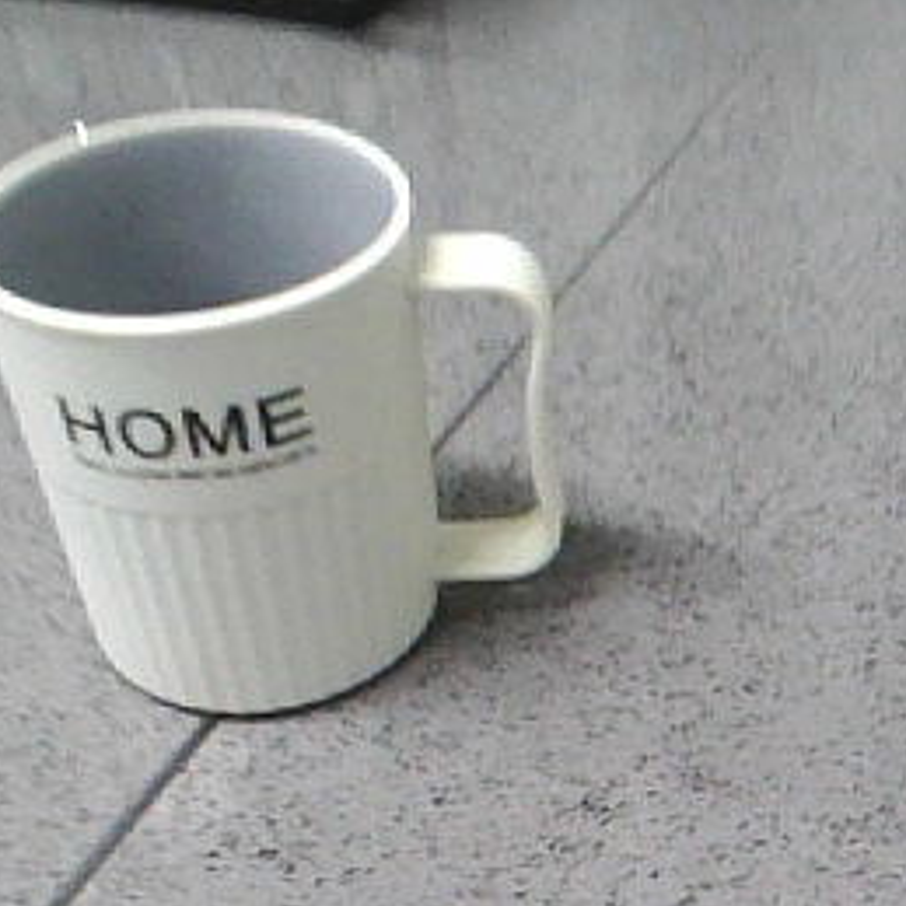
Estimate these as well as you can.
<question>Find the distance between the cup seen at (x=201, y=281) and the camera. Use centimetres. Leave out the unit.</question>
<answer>34.9</answer>
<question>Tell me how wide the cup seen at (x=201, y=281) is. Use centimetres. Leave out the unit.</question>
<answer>9.9</answer>
